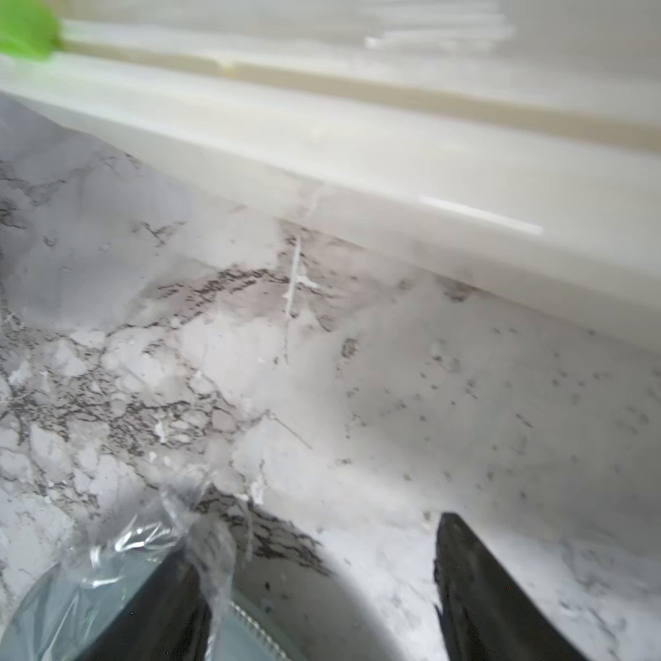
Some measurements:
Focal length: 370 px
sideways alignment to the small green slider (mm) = left: 65
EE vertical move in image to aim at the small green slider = up
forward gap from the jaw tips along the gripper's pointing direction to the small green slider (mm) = 34
